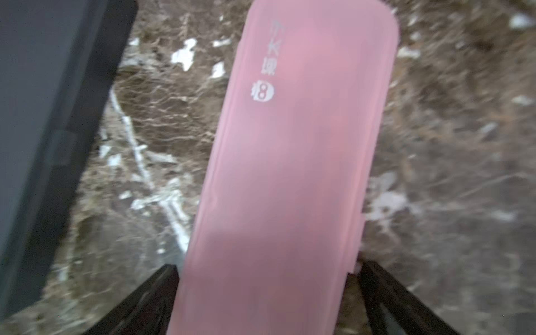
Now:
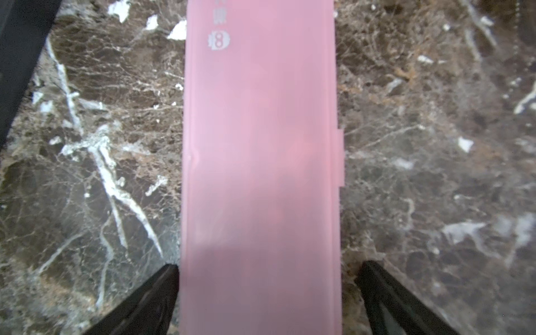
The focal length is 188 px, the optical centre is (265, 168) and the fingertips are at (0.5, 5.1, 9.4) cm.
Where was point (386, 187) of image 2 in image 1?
[485, 241]
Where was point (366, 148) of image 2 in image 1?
[460, 199]
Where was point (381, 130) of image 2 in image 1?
[475, 179]
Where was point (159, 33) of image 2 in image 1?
[226, 81]
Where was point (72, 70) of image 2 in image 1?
[138, 122]
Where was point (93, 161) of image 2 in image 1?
[165, 216]
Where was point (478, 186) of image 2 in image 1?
out of view
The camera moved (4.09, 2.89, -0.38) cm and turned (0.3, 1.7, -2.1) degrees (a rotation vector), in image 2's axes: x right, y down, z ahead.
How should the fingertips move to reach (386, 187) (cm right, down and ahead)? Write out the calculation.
Same point in image 1: (485, 241)
Lens distortion: small
Without the rotation = (485, 241) rotated by (-0.3, -1.7, 2.1) degrees = (470, 247)
Shift in x = 470 − 386 = 84 px
Pixels from centre = 470 − 265 = 205 px
Depth = (focal length × move right − pixels from centre × move ahead) ÷ shift = (188 × 4.09 − 205 × (-0.38)) ÷ 84 = (768.92 − (-77.9)) ÷ 84 = 846.82 ÷ 84 = 10.1 cm
Right of the camera = (x − centre x) × depth ÷ focal length = (386 − 265) × 10.1 ÷ 188 = 6.5 cm
Down from the camera = (y − centre y) × depth ÷ focal length = (187 − 168) × 10.1 ÷ 188 = 1.0 cm
From the fingertips = (right, down, depth) − fingertips = (6.5, 1.0, 10.1) − (0.5, 5.1, 9.4) = (6.0, -4.1, 0.7) cm
Is that point where the fingertips would close? no
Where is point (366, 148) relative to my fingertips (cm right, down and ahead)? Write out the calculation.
Same point in image 1: (460, 199)
Lens distortion: small
Without the rotation = (460, 199) rotated by (-0.3, -1.7, 2.1) degrees = (448, 206)
Shift in x = 448 − 366 = 82 px
Pixels from centre = 448 − 265 = 183 px
Depth = (focal length × move right − pixels from centre × move ahead) ÷ shift = (188 × 4.09 − 183 × (-0.38)) ÷ 82 = (768.92 − (-69.54)) ÷ 82 = 838.46 ÷ 82 = 10.2 cm
Right of the camera = (x − centre x) × depth ÷ focal length = (366 − 265) × 10.2 ÷ 188 = 5.5 cm
Down from the camera = (y − centre y) × depth ÷ focal length = (148 − 168) × 10.2 ÷ 188 = -1.1 cm
From the fingertips = (right, down, depth) − fingertips = (5.5, -1.1, 10.2) − (0.5, 5.1, 9.4) = (5.0, -6.2, 0.8) cm
Is that point where the fingertips would close? no
